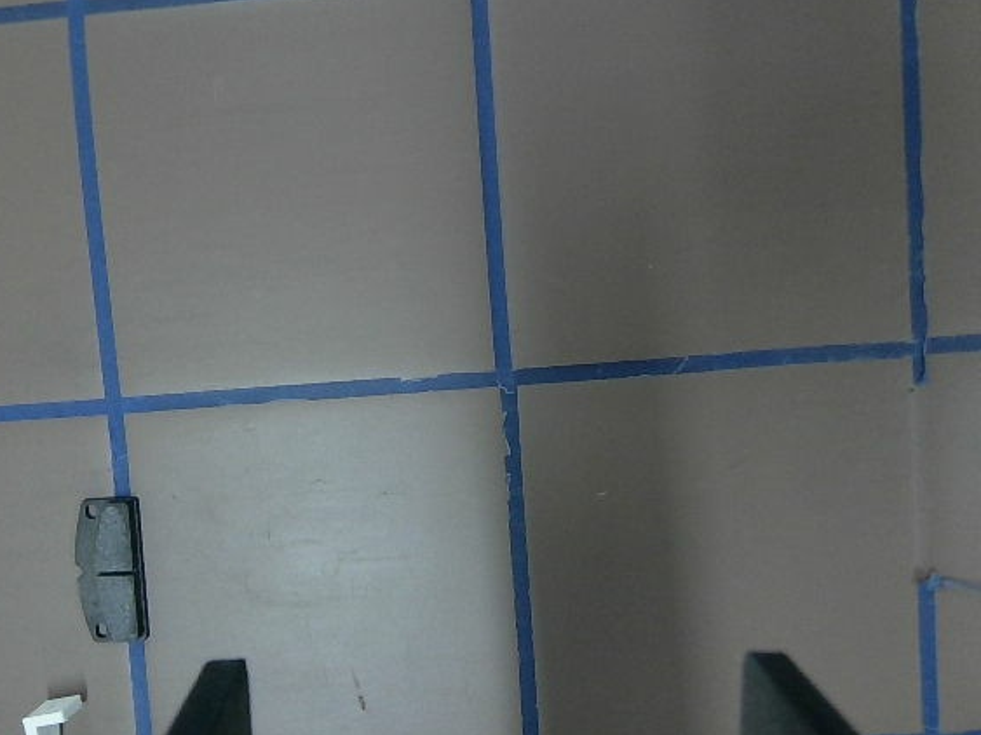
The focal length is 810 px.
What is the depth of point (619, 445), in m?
0.483
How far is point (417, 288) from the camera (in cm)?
48.3
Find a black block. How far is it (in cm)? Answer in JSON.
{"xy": [110, 566], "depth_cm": 49.1}
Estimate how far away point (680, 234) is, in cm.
47.4
